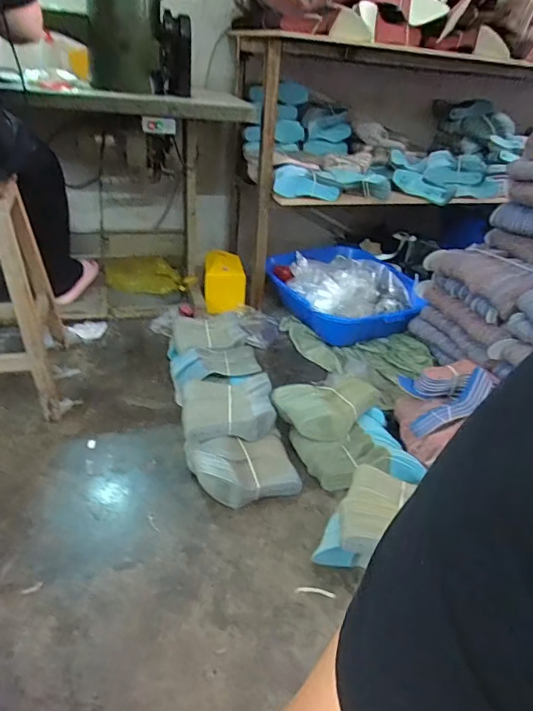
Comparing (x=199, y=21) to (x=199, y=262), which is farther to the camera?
(x=199, y=262)

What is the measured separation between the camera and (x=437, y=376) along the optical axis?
121.8 cm

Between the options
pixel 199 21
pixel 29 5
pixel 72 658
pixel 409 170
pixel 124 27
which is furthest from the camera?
pixel 409 170

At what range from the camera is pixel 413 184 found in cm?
166.8

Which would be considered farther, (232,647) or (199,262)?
(199,262)

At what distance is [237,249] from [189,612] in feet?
5.359

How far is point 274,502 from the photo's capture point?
42.22 inches

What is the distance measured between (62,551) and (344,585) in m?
0.582

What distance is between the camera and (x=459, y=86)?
5.623 feet

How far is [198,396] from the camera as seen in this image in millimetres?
1154

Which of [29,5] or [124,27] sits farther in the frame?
[124,27]

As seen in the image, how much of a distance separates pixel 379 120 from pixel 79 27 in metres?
1.172

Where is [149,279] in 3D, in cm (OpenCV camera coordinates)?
(-51.8, -33.6, 201.4)

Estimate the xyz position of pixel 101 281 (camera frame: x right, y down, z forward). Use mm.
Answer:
(-659, -297, 1822)

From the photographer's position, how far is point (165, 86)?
4.730ft

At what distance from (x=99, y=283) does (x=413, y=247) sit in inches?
52.70

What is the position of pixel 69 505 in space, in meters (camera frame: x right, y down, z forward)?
(-0.446, 0.341, 1.031)

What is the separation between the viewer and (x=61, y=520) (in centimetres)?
99.7

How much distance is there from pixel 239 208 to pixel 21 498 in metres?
1.395

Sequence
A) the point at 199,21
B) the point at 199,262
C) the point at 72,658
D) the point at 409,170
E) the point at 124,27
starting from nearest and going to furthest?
the point at 72,658, the point at 124,27, the point at 199,21, the point at 409,170, the point at 199,262

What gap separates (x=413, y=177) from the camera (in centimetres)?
168.3

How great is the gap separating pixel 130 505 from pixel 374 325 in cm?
97.7

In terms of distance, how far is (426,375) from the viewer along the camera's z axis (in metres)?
1.219
